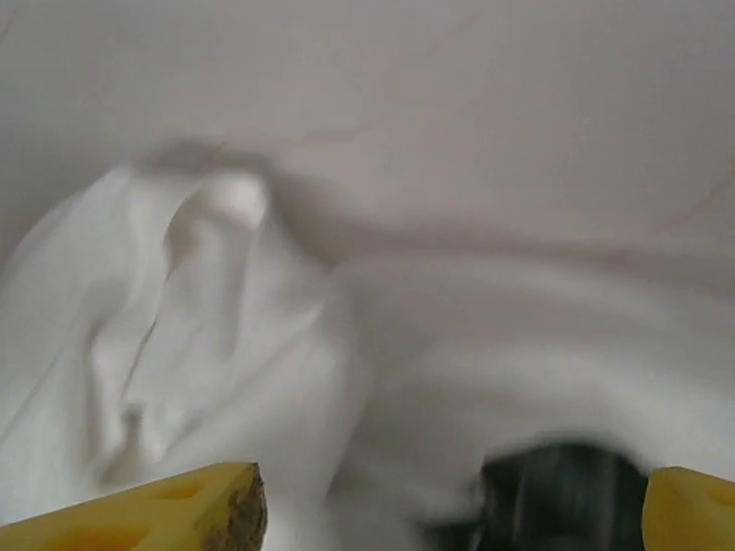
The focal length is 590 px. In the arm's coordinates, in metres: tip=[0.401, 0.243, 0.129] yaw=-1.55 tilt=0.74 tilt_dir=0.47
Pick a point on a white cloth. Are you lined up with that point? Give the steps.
White cloth: at (166, 336)
Where the gripper would land, going straight down: (557, 451)
Error right in the image: about -0.150 m
Error up in the image: about 0.037 m
Image right, in the arm's axes = (cos(yaw), sin(yaw)) = (cos(-1.55), sin(-1.55)) = (0.021, -1.000)
Image up, in the arm's axes = (-sin(yaw), cos(yaw)) = (1.000, 0.021)
Move = error right * image right + error up * image up = -0.150 * (0.021, -1.000) + 0.037 * (1.000, 0.021) = (0.034, 0.151) m
New position = tip + move = (0.401, 0.243) + (0.034, 0.151) = (0.435, 0.394) m
Distance to move = sqrt(0.034^2 + 0.151^2) = 0.155 m
Lined up (within 0.02 m)? 0.155 >= 0.02, so no
